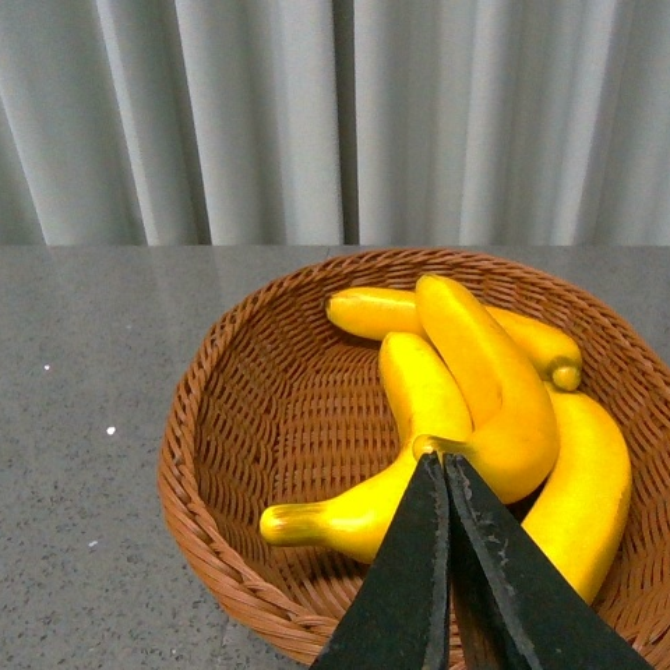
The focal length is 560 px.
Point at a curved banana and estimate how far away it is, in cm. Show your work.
Location: (577, 517)
Edge pixels: (543, 489), (628, 506)
Apparent size = sqrt((628 - 543)^2 + (506 - 489)^2) = 87 px
Physical size ≈ 3.8 cm
Distance = focal length * physical size / apparent size = 560 * 3.8 / 87 = 24.5 cm
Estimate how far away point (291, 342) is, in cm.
39.6
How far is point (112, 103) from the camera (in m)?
0.614
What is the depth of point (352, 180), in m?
0.640
